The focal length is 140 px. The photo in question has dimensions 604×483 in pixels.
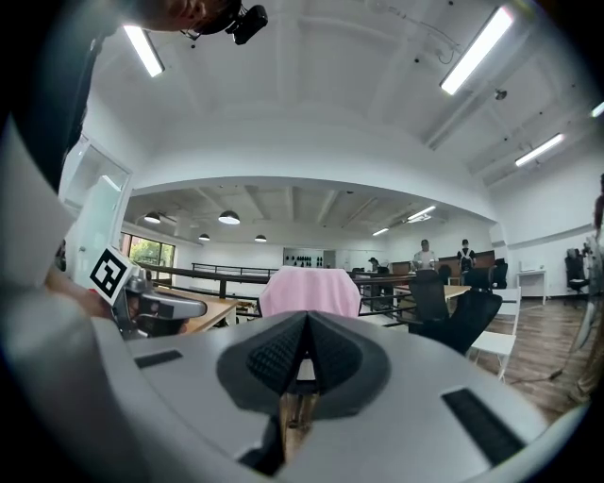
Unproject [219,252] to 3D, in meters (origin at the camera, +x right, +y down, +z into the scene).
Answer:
(-3.792, 0.512, 5.562)

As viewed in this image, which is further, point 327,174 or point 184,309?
point 327,174

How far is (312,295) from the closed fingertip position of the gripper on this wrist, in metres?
0.473

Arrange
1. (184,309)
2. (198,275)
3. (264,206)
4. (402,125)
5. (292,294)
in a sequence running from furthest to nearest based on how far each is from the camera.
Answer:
1. (264,206)
2. (402,125)
3. (198,275)
4. (292,294)
5. (184,309)

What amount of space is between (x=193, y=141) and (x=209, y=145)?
418 millimetres

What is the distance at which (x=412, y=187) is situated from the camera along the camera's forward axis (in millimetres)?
1832

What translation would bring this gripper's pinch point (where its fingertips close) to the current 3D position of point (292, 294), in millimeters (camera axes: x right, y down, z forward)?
(-55, 169, 450)

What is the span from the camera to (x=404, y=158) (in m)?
1.959

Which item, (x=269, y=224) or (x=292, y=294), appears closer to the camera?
(x=292, y=294)

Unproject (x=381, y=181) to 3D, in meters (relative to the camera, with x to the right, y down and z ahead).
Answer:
(1.045, -0.829, 1.785)

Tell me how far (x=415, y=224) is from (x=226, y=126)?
6919 mm

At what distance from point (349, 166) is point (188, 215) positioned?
646.1 cm

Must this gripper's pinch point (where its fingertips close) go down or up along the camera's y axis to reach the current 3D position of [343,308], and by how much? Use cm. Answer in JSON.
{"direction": "down", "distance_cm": 22.1}

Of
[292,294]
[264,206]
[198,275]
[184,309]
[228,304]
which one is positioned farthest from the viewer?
[264,206]

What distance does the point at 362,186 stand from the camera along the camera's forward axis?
5.821ft

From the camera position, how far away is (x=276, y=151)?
5.724 feet

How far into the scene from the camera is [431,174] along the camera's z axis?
1967mm

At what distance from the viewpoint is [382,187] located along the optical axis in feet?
5.780

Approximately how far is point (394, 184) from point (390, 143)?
0.911 m

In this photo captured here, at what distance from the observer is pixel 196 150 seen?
5.490 ft

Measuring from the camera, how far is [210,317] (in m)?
0.763

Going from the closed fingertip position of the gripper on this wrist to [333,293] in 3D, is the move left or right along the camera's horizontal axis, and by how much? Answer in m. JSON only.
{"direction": "right", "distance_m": 0.114}

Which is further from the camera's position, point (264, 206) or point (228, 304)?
point (264, 206)

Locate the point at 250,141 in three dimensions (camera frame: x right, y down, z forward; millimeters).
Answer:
(-835, -1465, 1763)

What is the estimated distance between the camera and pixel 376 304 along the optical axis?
10.486 feet

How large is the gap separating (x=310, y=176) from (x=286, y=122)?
120.4 cm

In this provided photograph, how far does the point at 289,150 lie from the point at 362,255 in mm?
5283
